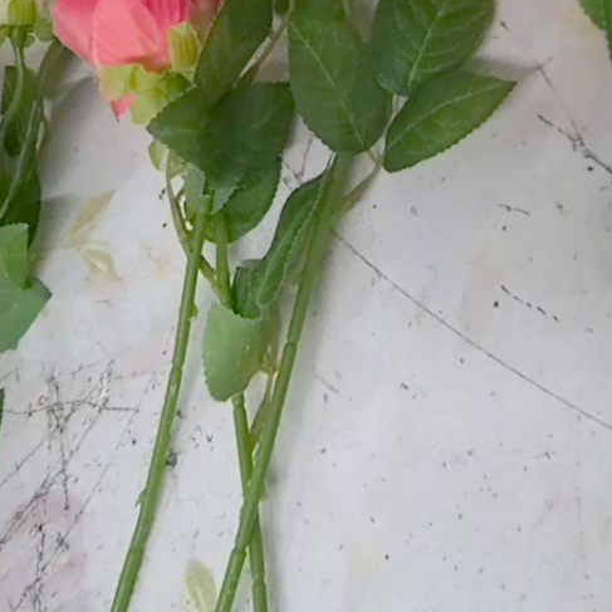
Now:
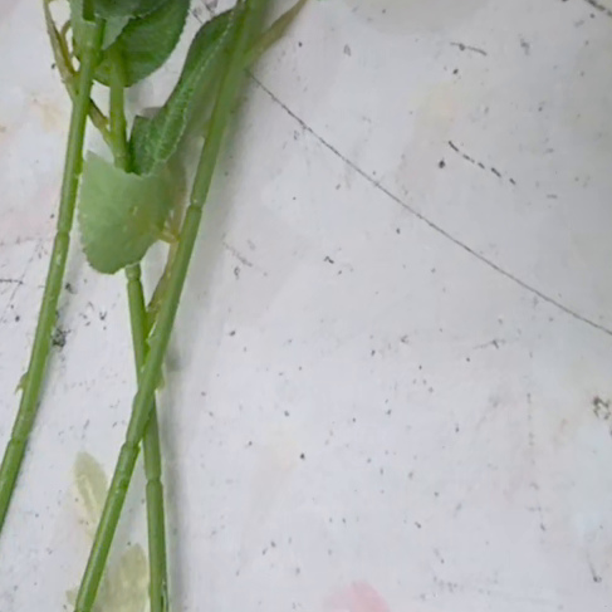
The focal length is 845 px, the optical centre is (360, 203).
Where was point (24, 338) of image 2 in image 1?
[141, 459]
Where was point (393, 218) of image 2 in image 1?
[458, 350]
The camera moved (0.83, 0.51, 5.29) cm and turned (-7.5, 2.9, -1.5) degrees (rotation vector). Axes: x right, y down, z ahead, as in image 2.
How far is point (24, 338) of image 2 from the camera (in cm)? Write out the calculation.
Match in image 1: (141, 459)
Lens distortion: small, but non-square pixels can throw off triangulation
Depth ≈ 29.1 cm
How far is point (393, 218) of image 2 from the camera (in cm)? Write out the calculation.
Match in image 1: (458, 350)
Lens distortion: small, but non-square pixels can throw off triangulation
Depth ≈ 23.0 cm
